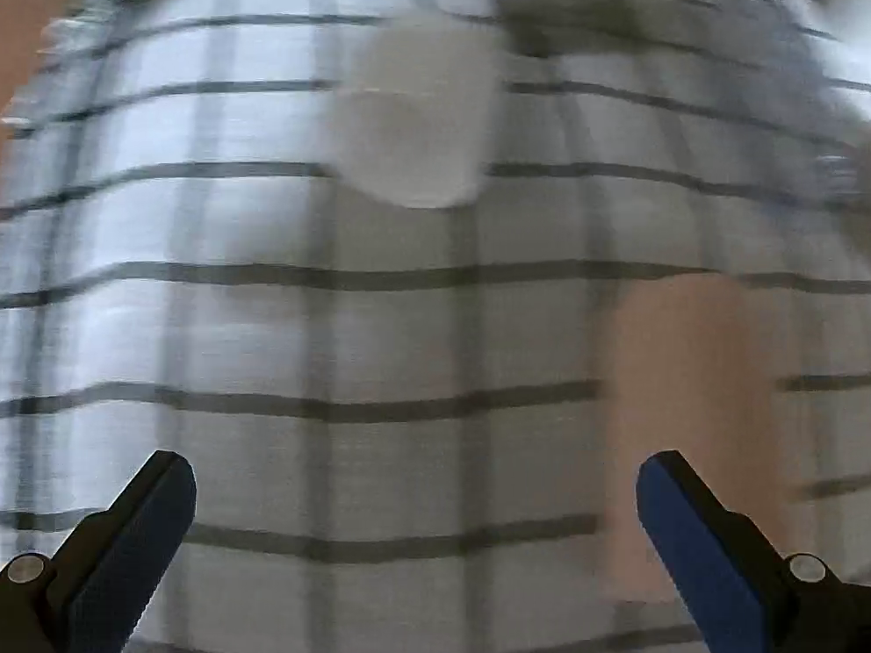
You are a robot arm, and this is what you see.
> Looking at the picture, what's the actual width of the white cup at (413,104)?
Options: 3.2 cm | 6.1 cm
6.1 cm
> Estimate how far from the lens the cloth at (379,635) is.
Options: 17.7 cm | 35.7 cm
17.7 cm
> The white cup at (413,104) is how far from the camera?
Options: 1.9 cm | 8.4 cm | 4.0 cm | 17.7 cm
17.7 cm
